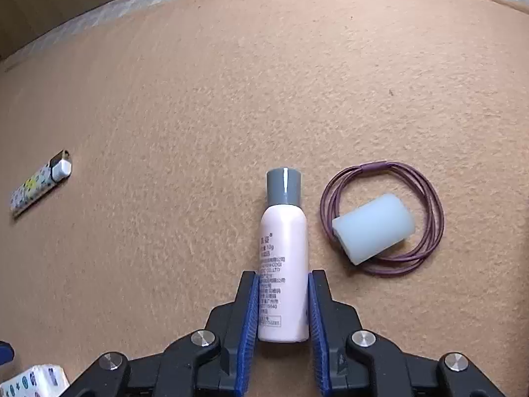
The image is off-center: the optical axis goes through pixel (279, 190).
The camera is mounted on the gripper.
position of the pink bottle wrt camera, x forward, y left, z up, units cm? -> (10.9, -0.1, -1.9)
